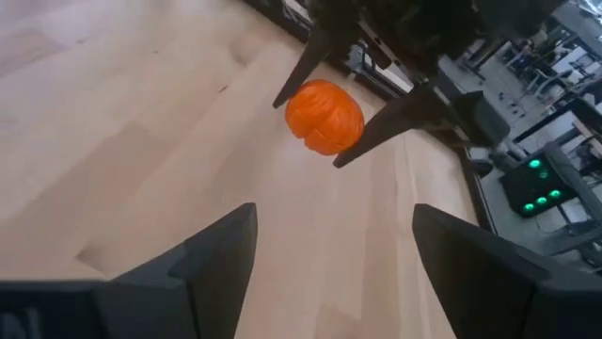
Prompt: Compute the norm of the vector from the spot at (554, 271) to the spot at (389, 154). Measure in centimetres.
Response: 48.1

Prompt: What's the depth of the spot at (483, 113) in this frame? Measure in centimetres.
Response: 20.0

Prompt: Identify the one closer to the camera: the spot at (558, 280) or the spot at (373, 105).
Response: spot at (558, 280)

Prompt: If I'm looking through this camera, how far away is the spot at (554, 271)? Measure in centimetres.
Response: 6.1

